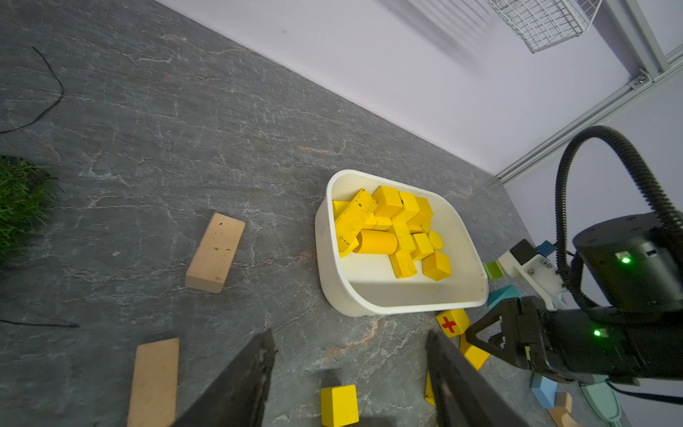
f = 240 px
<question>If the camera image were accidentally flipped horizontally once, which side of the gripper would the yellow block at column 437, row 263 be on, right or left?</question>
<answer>Left</answer>
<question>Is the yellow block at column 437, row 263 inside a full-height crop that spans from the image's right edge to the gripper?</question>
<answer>Yes</answer>
